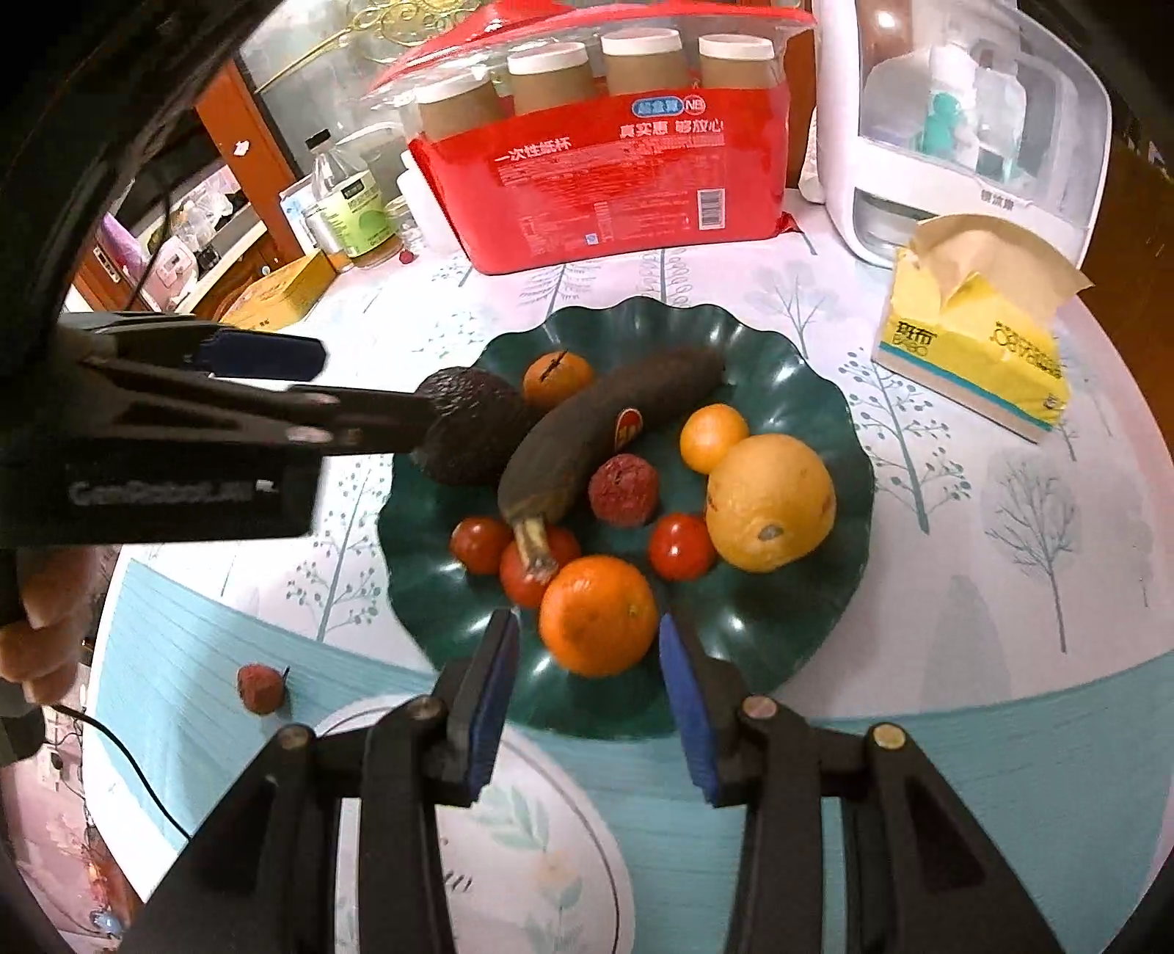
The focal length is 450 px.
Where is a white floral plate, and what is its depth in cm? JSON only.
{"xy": [529, 845], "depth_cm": 14.8}
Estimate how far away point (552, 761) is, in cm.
16.6
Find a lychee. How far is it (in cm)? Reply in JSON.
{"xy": [622, 490], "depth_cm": 18.5}
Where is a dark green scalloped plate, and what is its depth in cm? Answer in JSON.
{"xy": [800, 382], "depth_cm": 20.6}
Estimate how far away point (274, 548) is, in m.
0.26
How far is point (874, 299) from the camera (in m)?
0.26
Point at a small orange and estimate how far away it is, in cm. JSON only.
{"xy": [599, 613], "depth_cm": 15.1}
